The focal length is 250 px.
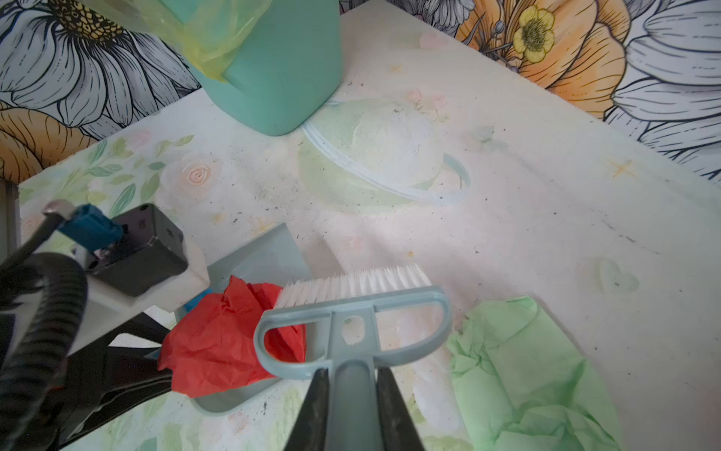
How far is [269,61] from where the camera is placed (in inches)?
11.12

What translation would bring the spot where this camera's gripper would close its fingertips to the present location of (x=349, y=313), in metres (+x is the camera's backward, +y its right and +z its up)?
(-0.025, -0.001, 0.017)

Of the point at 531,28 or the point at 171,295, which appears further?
the point at 531,28

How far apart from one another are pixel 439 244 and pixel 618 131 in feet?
0.91

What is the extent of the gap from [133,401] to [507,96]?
513 mm

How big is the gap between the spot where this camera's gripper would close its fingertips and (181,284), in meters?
0.10

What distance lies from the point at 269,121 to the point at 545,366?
0.39 metres

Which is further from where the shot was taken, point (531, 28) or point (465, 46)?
point (465, 46)

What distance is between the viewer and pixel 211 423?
0.23 metres

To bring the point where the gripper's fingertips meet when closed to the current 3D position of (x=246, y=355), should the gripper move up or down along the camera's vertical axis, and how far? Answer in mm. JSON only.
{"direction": "down", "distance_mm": 22}

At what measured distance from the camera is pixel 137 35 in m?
0.39

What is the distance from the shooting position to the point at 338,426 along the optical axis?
2.60 inches

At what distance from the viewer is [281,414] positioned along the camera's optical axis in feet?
0.73

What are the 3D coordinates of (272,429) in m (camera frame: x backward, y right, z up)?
(-0.220, -0.070, -0.155)

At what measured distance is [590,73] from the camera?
1.065ft

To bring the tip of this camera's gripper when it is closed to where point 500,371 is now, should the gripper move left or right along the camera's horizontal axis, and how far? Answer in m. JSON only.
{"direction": "right", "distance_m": 0.121}

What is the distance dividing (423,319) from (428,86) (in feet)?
1.08

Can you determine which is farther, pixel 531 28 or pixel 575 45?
pixel 531 28

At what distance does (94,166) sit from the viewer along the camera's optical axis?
387 millimetres

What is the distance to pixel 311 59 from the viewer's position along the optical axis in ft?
1.06

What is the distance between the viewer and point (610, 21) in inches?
11.34

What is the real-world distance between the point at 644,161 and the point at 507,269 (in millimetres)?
219

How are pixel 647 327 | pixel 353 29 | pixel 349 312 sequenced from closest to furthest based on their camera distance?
1. pixel 349 312
2. pixel 647 327
3. pixel 353 29

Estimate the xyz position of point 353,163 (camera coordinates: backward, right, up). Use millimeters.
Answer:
(-337, 1, 93)

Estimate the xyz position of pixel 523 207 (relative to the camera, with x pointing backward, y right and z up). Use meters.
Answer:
(-0.285, 0.192, 0.032)

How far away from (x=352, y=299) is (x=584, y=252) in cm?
27.3

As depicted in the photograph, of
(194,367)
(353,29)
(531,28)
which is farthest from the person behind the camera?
(353,29)
